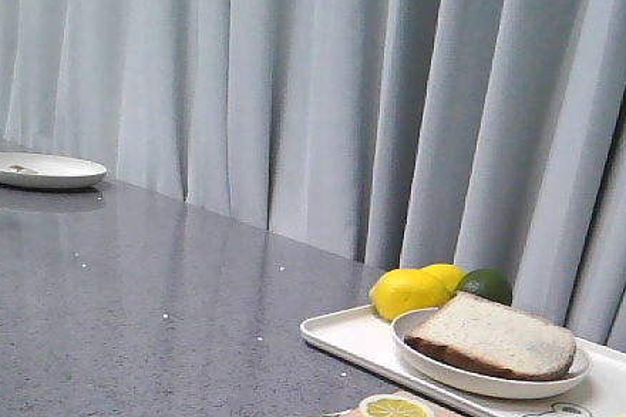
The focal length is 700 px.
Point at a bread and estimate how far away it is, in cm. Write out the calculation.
Location: (477, 335)
Endpoints: (429, 319), (569, 365)
Apparent size = sqrt((569 - 429)^2 + (365 - 319)^2) = 147 px
Actual size: about 13.5 cm
Depth = focal length * actual size / apparent size = 700 * 13.5 / 147 = 64.3 cm
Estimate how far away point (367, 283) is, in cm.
93.7
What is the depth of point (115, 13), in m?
1.339
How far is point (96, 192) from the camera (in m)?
1.283
